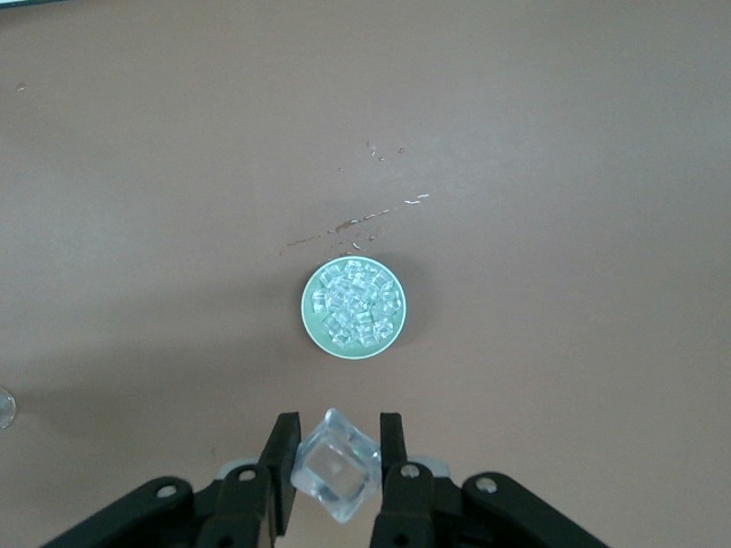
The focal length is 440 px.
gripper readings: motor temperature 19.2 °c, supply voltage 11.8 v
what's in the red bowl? the bowl is pale green, and it holds clear cubes
Distance of the single cube at (334, 477) from the lens? 147 mm or so.
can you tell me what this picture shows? a black gripper is holding a clear, ice-like cube near a small round bowl full of smaller clear pieces, on a plain greyish-beige surface with some drops of liquid on it.
From the spot at (543, 56), how far is the single cube at (334, 477)? I get 599 mm.
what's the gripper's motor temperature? 19.2 °c
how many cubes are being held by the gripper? the gripper is holding one cube.
